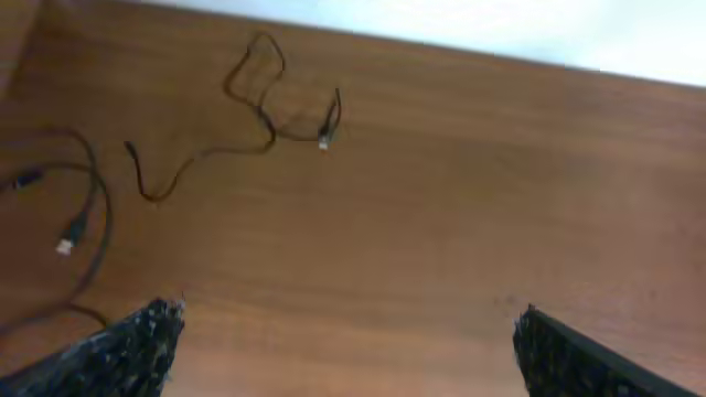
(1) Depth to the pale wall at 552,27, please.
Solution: 50 centimeters.
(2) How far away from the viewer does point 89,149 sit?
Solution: 48 centimeters.
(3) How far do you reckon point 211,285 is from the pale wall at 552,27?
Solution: 58 centimeters.
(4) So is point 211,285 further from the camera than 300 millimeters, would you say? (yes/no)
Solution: Yes.
